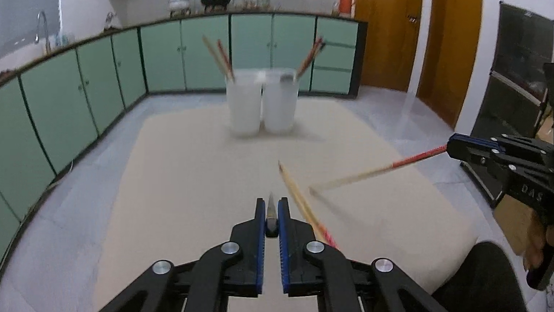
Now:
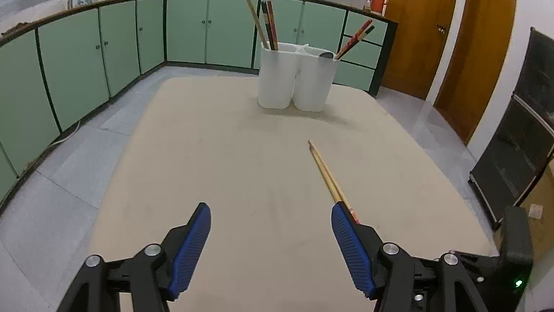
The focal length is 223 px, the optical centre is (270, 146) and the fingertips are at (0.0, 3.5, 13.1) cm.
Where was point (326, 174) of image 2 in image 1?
[295, 193]
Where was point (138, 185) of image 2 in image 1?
[131, 225]
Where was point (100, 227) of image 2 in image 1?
[105, 264]
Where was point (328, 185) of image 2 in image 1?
[298, 203]
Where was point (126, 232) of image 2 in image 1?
[127, 265]
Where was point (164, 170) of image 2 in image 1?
[151, 209]
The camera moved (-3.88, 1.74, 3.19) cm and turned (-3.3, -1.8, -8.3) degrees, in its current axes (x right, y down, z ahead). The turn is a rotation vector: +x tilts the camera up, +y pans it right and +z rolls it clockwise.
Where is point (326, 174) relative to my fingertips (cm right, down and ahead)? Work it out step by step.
In image 1: (295, 193)
Lens distortion: small
Corrected for the turn = (295, 193) rotated by (3.3, 1.8, 8.3) degrees = (296, 183)
Shift in x = 296 - 326 = -30 px
Pixels from centre = 296 - 270 = 26 px
Depth = (focal length * move right - pixels from centre * move ahead) / shift = (223 * (-3.88) - 26 * 3.19) / (-30) = (-865.24 - 82.94) / (-30) = -948.18 / (-30) = 31.6 cm
Right of the camera ≈ 8.1 cm
Down from the camera ≈ 4.0 cm
Offset = (right, down, depth) - fingertips = (8.1, 4.0, 31.6) - (0.0, 3.5, 13.1) = (8.1, 0.5, 18.5) cm
Would the fingertips close on that exact spot? no
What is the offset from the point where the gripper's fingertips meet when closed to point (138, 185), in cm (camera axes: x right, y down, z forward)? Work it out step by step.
In image 1: (131, 225)
Lens distortion: too large to triangulate
Estimated depth ≈ 24.7 cm
Right of the camera ≈ -17.0 cm
Down from the camera ≈ 5.0 cm
Offset = (right, down, depth) - fingertips = (-17.0, 5.0, 24.7) - (0.0, 3.5, 13.1) = (-17.0, 1.5, 11.6) cm
Would the fingertips close on that exact spot? no
